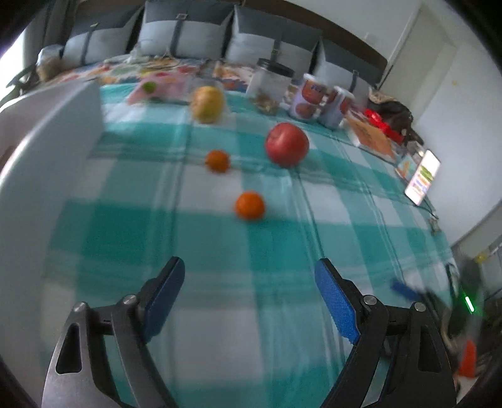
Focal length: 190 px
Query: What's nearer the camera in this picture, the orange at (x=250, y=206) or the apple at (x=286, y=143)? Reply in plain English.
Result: It looks like the orange is nearer.
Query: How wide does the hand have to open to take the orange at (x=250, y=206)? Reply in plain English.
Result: 32 millimeters
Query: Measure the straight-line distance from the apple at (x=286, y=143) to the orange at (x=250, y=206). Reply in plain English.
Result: Just about 113 millimeters.
